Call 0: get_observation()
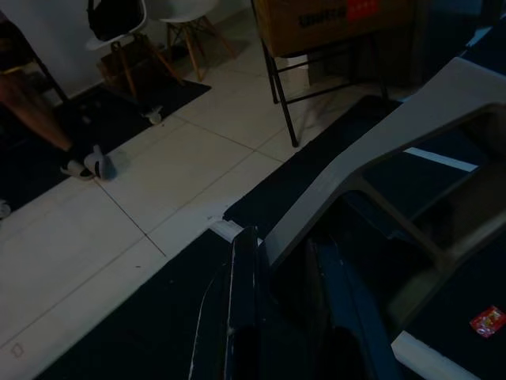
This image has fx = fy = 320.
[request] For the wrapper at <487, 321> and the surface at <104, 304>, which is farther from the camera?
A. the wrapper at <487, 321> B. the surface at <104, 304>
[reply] B
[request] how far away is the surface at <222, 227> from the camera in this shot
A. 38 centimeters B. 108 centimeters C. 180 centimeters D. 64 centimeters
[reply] B
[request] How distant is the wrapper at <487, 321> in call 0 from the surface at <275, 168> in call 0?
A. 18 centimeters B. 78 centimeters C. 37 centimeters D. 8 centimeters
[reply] B
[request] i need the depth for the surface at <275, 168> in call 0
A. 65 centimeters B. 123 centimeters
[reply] B
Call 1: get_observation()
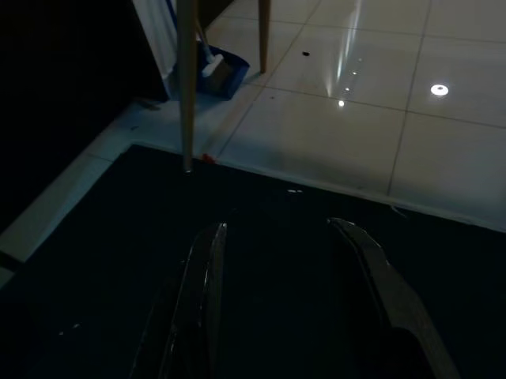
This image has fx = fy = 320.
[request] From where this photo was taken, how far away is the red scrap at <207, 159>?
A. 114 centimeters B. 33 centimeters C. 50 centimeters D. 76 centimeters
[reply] A
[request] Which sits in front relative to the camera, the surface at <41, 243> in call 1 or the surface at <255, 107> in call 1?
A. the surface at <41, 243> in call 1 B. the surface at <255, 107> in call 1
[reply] A
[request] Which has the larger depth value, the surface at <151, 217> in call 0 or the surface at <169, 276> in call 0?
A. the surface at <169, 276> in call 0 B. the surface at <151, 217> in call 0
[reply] B
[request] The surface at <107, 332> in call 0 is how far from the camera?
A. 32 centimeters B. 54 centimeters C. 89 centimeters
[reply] C
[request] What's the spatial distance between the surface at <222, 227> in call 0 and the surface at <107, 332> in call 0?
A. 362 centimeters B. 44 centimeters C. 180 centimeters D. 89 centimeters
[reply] B
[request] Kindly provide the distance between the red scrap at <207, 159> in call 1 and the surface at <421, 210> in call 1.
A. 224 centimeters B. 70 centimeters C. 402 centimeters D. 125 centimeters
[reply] B
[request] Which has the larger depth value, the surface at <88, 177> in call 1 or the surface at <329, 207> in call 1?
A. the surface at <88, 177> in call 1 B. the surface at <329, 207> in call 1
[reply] A
